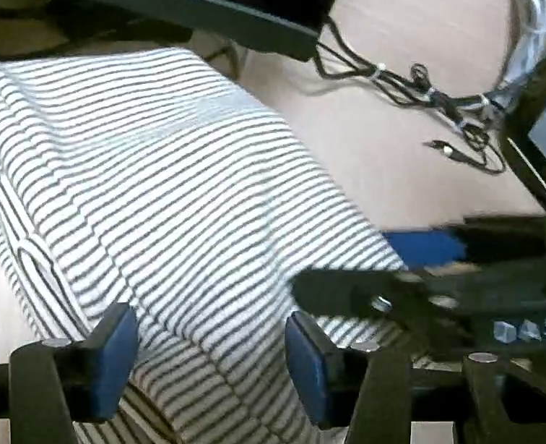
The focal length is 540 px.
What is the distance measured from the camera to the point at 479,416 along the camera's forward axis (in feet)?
0.262

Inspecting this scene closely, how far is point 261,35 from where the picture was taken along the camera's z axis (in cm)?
26.5

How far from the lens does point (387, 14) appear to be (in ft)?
1.687

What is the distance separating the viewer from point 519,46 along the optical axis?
54.1cm

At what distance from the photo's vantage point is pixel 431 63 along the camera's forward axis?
21.91 inches

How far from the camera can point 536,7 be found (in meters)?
0.506

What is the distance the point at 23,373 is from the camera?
3.47 inches

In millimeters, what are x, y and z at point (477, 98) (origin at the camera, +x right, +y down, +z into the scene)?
(230, -134, 564)

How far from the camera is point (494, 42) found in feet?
1.812

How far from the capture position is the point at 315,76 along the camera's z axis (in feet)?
1.317
